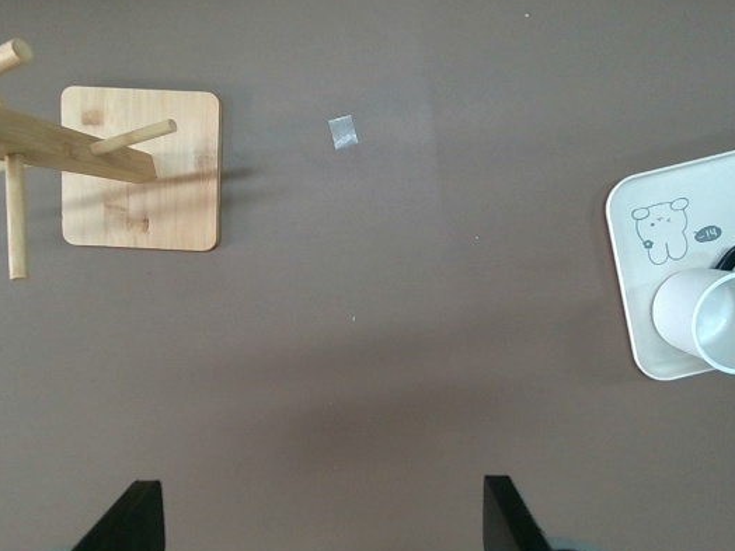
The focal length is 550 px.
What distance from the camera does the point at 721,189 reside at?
561mm

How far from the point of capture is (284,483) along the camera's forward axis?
582 millimetres

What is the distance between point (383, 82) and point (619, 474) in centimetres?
48.5

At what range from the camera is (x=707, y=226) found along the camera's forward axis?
564mm

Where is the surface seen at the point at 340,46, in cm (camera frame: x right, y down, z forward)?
(-2.8, -22.9, 54.7)

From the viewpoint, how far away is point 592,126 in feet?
1.82

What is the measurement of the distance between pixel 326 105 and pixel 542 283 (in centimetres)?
28.8

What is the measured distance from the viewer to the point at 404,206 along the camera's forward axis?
560 millimetres

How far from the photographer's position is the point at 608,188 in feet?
1.84

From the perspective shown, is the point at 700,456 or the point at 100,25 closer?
the point at 100,25

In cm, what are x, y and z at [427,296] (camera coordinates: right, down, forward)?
(6.2, 2.2, 56.8)

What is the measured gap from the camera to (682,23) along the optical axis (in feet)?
1.80

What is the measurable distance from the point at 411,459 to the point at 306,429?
0.385 feet

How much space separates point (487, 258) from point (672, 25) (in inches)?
11.64

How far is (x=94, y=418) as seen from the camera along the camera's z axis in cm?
57.6

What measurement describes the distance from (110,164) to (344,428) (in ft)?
1.13

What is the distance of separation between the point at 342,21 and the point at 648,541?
0.64 m

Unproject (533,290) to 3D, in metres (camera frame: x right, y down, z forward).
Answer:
(0.173, 0.016, 0.568)

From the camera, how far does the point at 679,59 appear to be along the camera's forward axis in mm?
551
